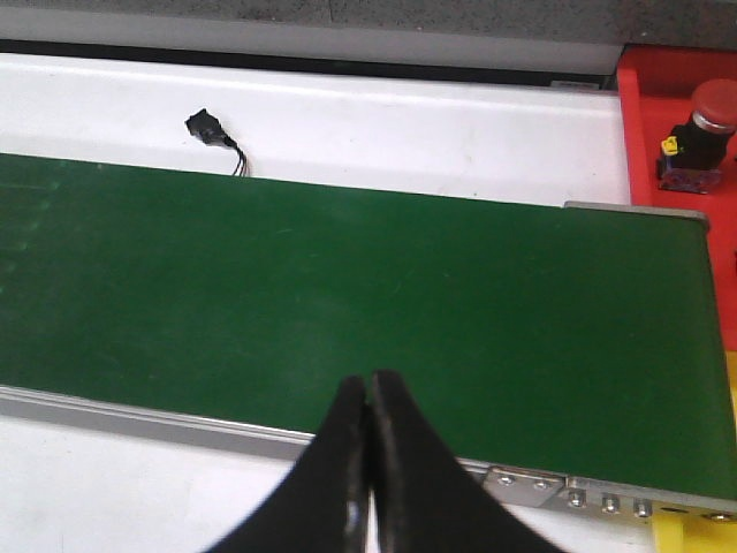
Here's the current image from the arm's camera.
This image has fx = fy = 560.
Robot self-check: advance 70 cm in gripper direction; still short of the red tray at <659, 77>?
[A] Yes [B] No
[B] No
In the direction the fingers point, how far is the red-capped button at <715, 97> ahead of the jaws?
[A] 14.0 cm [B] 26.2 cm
[B] 26.2 cm
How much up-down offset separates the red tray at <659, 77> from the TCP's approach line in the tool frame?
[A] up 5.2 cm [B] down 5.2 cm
[A] up 5.2 cm
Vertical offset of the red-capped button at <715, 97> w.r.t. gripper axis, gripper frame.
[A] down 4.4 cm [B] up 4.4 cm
[B] up 4.4 cm
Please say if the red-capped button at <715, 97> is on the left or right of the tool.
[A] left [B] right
[B] right
